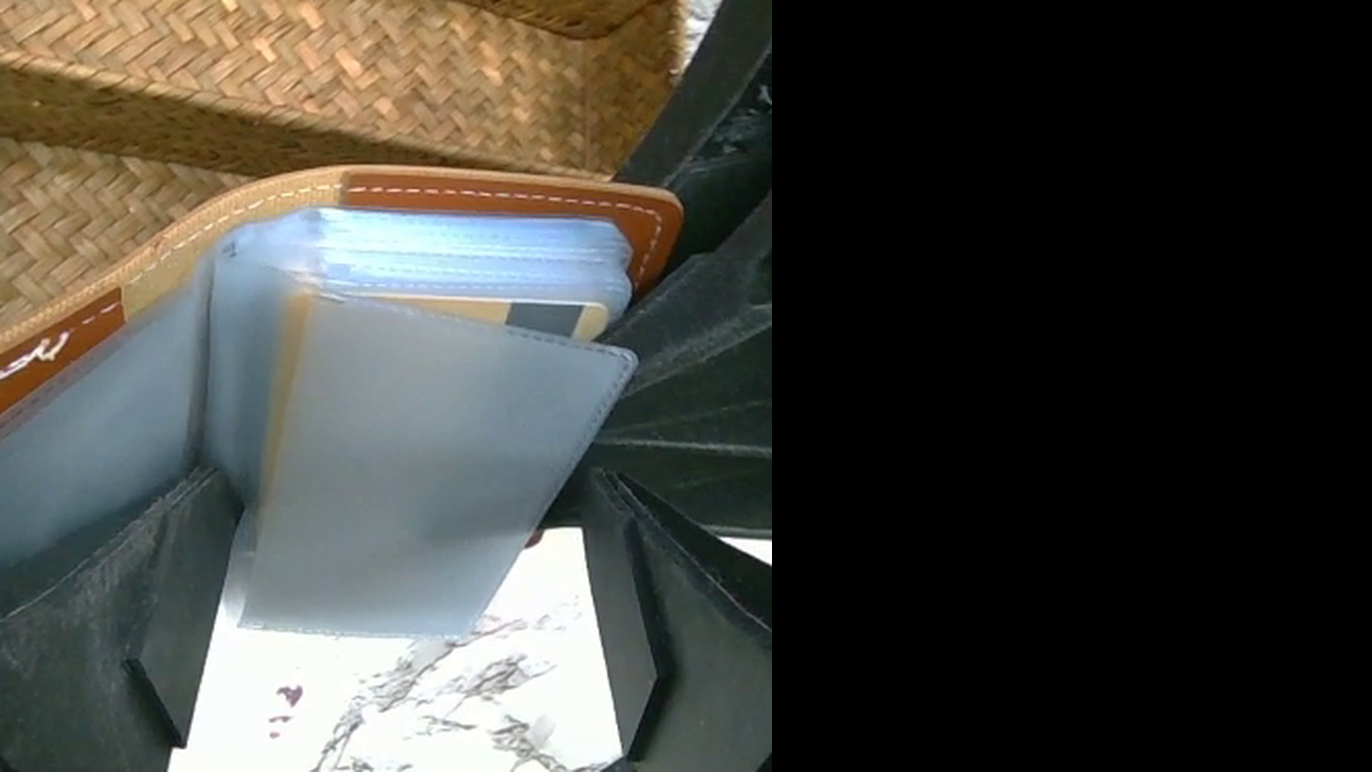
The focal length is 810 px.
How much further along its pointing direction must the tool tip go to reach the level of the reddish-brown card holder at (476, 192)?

2.5 cm

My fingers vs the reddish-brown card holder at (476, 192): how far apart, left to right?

right 1.2 cm

